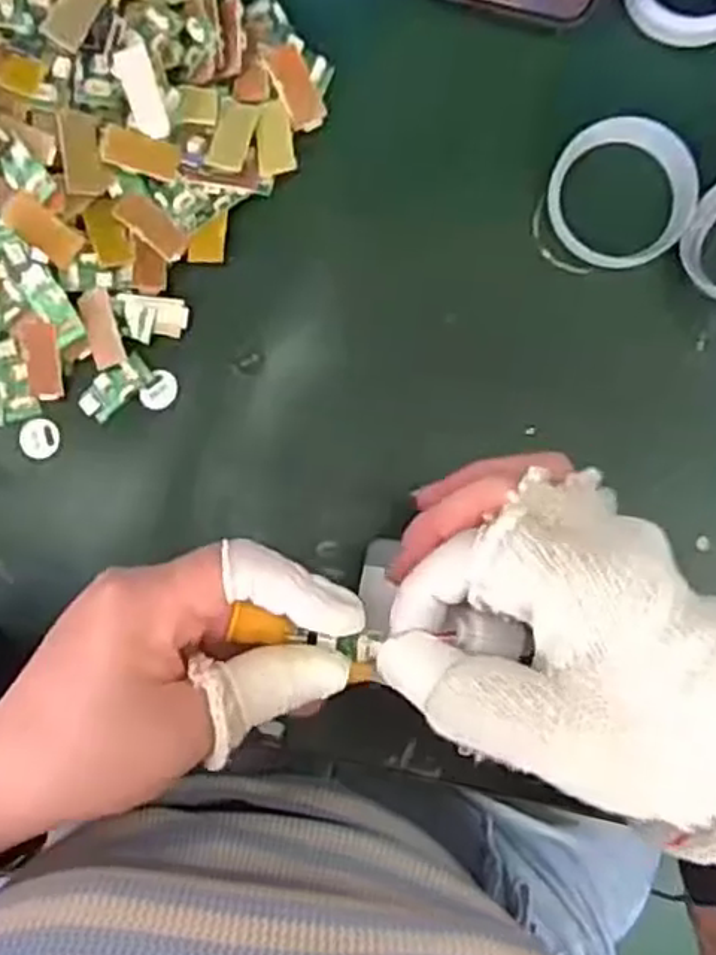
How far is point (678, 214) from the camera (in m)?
0.360
